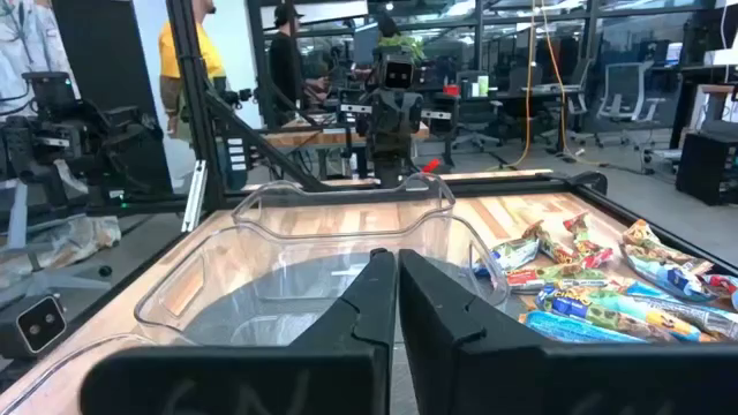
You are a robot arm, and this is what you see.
At what distance from the camera does the spot at (120, 193) appear?
Answer:
0.8 m
From this vantage point, how far off is the spot at (564, 68)?
Answer:
4.6 m
Is the spot at (253, 100) less than 0.9 m from the camera?
Answer:
no
Camera distance of the spot at (391, 181)?
Answer:
0.8 m
Estimate the distance that separates the spot at (476, 23) and the spot at (674, 206).
Answer:
3.1 m
Where along the depth axis is the spot at (476, 23), counting from the camera?
Answer:
4.7 m
From where this photo was taken, how far away is the spot at (674, 206)?
Answer:
2.9 m
What is the Euclidean distance between the spot at (564, 68) and the spot at (391, 181)?
Answer:
4.9 m
